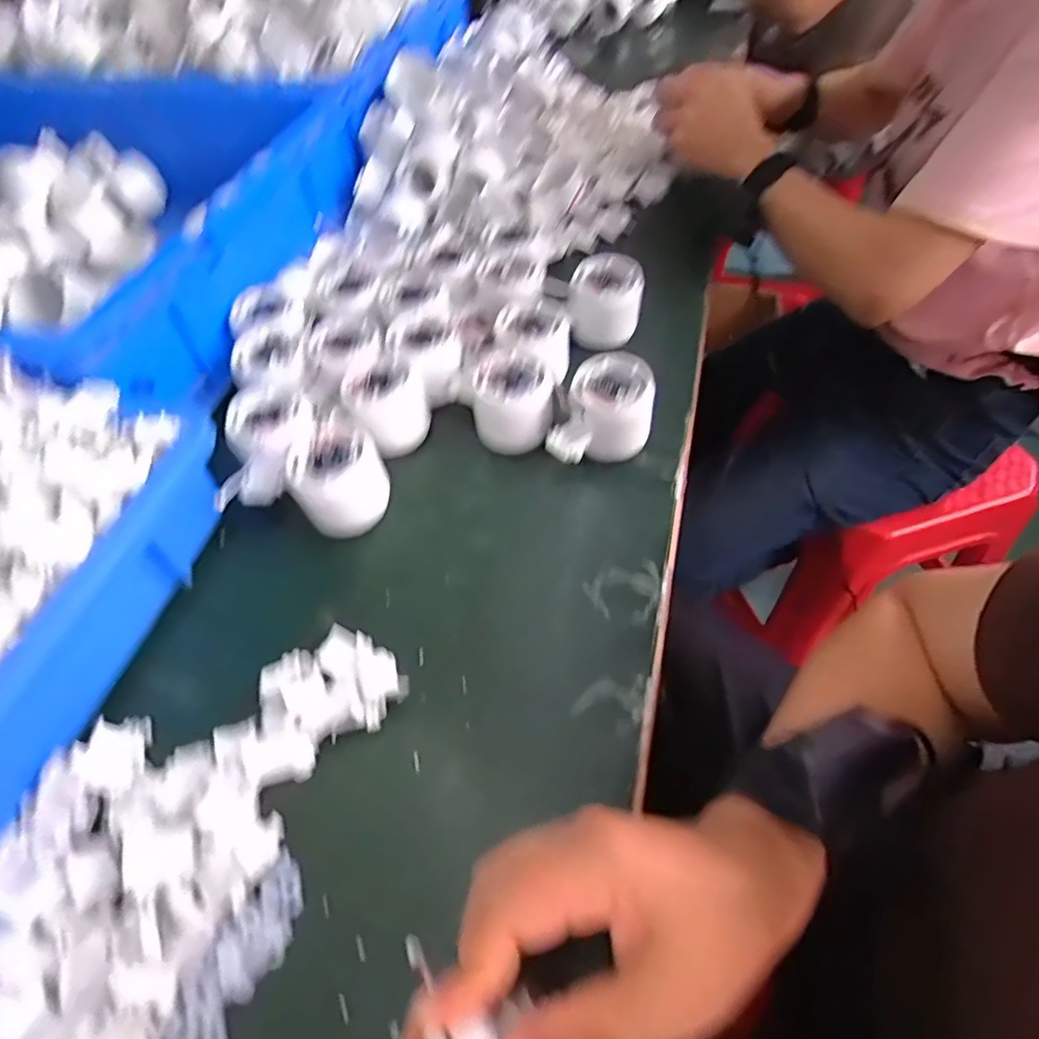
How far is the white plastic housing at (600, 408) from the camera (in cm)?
44.9
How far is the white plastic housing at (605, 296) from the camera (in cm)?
52.3
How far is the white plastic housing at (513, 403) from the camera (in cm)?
46.5
